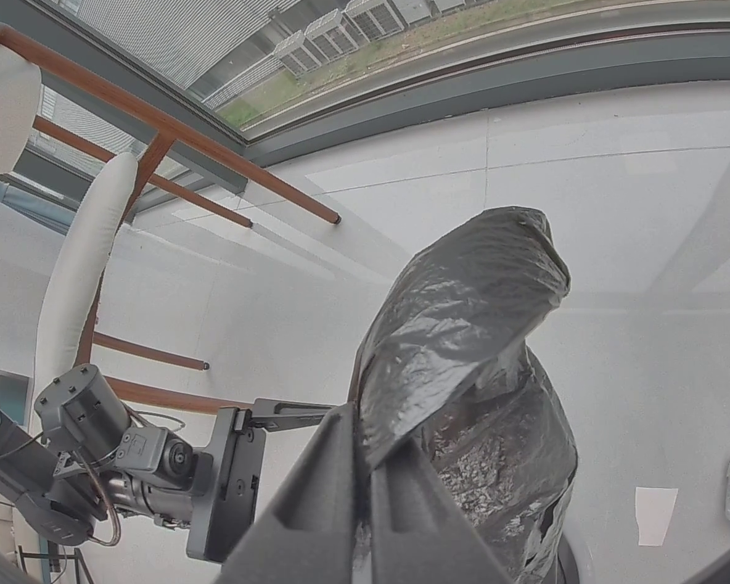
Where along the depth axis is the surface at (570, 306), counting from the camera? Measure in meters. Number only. 0.385
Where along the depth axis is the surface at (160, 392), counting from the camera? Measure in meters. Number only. 0.410
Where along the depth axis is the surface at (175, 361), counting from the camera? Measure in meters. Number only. 0.750
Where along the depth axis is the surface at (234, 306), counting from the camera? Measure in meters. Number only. 0.819
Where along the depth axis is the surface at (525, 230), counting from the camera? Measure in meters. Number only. 0.074
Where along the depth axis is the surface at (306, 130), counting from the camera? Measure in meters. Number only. 0.743
